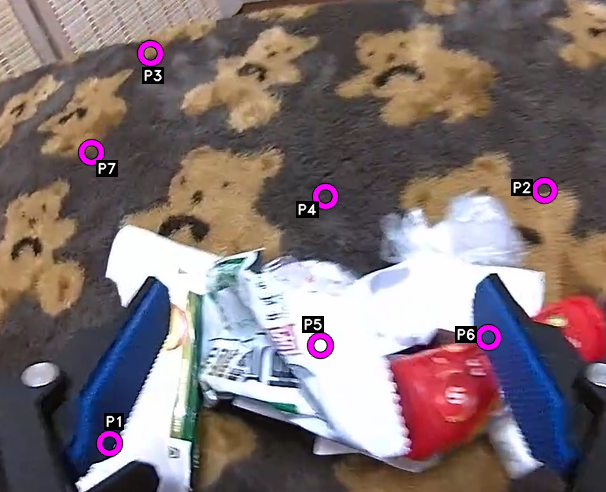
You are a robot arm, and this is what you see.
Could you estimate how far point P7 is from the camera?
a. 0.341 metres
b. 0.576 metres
a

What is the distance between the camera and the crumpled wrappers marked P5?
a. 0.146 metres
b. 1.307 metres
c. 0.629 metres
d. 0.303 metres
a

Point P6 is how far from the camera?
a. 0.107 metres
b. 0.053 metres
a

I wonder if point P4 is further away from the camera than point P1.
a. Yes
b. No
a

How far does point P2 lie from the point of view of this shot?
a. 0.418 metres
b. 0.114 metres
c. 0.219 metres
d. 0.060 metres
c

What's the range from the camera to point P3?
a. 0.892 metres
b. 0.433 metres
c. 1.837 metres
b

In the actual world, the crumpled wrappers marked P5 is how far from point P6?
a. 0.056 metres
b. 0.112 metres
a

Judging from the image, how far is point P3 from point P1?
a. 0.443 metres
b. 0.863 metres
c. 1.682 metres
a

